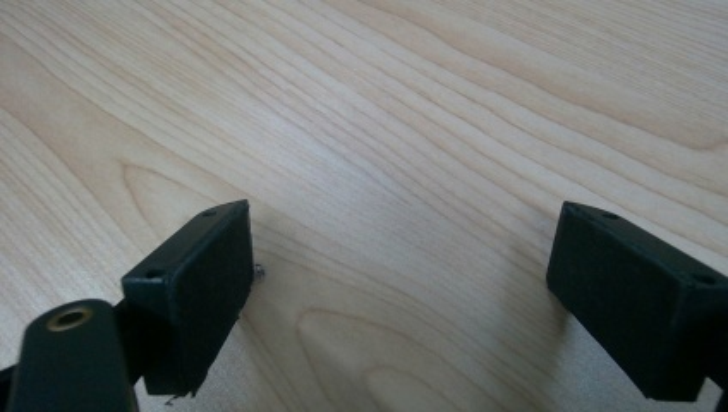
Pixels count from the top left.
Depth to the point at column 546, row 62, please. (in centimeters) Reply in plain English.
Along the camera's viewing axis, the point at column 546, row 62 is 13.9 centimeters out.

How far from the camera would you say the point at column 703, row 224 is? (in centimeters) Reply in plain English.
The distance between the lens and the point at column 703, row 224 is 10.9 centimeters.

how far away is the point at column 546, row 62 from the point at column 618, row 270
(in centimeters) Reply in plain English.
The point at column 618, row 270 and the point at column 546, row 62 are 9.9 centimeters apart.

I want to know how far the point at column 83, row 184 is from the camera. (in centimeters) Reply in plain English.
The range from the camera to the point at column 83, row 184 is 11.6 centimeters.

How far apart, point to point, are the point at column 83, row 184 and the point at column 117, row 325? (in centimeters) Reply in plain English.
The vector from the point at column 83, row 184 to the point at column 117, row 325 has a length of 8.4 centimeters.

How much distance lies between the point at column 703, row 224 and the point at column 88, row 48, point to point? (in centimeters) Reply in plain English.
As the crow flies, the point at column 703, row 224 to the point at column 88, row 48 is 22.0 centimeters.

